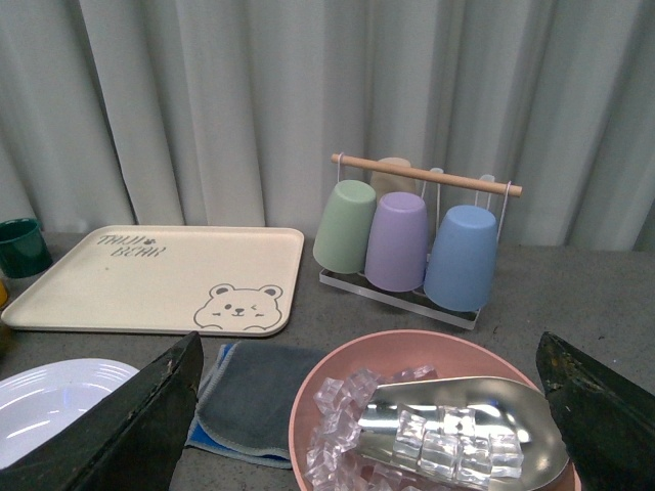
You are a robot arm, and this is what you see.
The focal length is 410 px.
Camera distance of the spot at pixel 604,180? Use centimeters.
67.4 centimeters.
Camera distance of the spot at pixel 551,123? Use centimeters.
63.7 centimeters.
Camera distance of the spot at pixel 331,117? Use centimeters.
61.0 centimeters.
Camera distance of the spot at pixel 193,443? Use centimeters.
38.5 centimeters.
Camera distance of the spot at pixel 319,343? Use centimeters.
50.7 centimeters.
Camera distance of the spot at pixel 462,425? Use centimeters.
30.6 centimeters.
